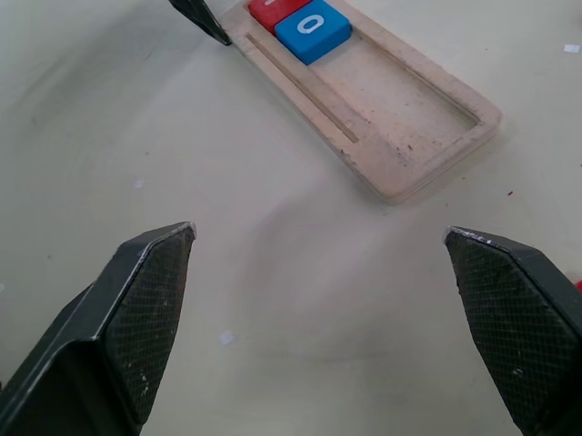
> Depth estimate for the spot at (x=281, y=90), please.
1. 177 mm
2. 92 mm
1
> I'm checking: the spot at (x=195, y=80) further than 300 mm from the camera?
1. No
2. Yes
1
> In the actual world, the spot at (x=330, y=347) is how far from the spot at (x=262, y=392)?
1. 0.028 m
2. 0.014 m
1
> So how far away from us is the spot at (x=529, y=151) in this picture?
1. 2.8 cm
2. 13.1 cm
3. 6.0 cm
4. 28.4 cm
2
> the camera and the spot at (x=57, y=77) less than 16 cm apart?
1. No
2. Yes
1
